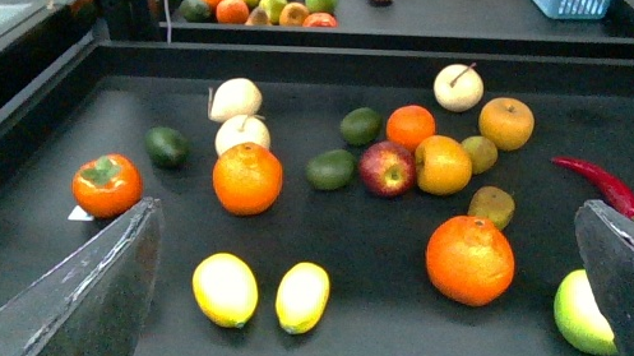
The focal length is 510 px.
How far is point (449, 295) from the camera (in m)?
0.581
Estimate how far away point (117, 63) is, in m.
1.052
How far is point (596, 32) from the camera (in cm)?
133.4
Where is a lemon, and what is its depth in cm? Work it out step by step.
Position in the image: (302, 297)
Edge pixels: (290, 334), (313, 263)
Size in the image = √((313 - 290)² + (334 - 263)²) = 75 px
True size ≈ 7.9 cm
Distance = focal length · true size / size in the image = 510 · 7.9 / 75 = 53.7 cm
